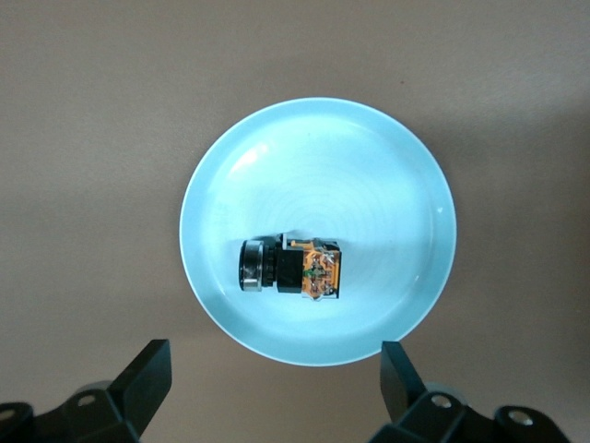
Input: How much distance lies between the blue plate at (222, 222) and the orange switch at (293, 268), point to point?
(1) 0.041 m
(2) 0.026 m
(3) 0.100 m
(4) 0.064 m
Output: (4)
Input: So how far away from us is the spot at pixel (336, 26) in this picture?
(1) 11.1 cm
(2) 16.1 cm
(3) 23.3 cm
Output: (3)
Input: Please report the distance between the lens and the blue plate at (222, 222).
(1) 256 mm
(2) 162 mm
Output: (1)
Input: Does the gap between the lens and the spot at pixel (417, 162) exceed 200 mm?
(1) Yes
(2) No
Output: (1)
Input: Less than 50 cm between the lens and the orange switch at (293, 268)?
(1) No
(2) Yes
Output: (2)
